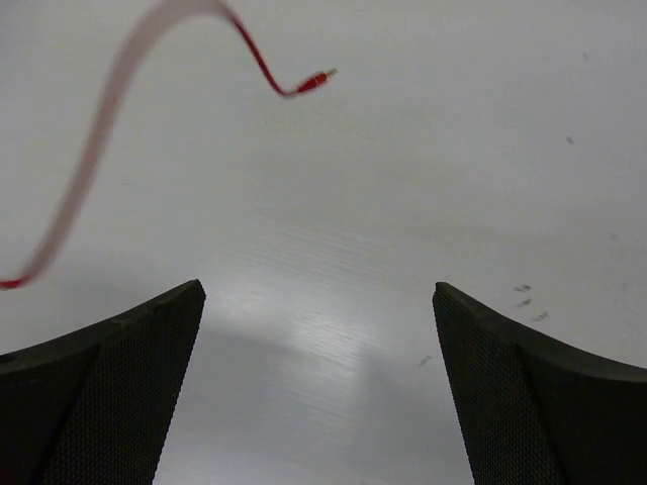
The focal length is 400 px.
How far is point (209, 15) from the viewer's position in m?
0.45

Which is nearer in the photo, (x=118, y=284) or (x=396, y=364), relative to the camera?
(x=396, y=364)

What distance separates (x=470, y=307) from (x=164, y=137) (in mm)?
388

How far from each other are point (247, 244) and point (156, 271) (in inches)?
3.62

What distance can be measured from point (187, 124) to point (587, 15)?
0.39m

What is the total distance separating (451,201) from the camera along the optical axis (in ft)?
1.04

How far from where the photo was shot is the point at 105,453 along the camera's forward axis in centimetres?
8.7

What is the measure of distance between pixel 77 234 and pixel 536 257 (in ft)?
1.39

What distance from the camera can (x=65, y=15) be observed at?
522 mm

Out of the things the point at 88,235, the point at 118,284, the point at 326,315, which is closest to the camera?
the point at 326,315

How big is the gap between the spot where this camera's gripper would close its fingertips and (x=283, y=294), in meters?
0.18

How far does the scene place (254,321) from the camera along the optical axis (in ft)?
1.07

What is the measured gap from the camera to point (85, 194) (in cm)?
41.4

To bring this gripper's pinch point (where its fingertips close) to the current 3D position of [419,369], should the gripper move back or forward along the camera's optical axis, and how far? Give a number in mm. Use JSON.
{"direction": "forward", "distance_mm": 135}

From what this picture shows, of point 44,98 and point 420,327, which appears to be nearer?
point 420,327

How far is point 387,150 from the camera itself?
1.131 ft

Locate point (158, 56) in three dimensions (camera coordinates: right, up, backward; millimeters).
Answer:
(-201, 212, -454)

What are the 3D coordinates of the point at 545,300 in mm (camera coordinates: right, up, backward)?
(151, -43, -279)

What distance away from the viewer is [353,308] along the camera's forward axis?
1.015 ft

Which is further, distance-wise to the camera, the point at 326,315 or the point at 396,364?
the point at 326,315

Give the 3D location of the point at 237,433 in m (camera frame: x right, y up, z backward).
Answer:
(-0.073, -0.149, -0.301)

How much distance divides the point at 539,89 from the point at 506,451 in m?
0.33

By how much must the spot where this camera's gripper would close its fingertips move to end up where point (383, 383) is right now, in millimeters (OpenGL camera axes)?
(43, -85, -138)

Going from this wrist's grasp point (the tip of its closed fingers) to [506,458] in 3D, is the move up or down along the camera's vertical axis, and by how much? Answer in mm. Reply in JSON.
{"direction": "down", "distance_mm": 29}

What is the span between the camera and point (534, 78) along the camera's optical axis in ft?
1.09

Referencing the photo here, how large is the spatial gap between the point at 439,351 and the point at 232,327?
6.54 inches

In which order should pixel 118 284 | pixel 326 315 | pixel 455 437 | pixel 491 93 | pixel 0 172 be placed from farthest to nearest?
pixel 0 172 → pixel 118 284 → pixel 491 93 → pixel 326 315 → pixel 455 437
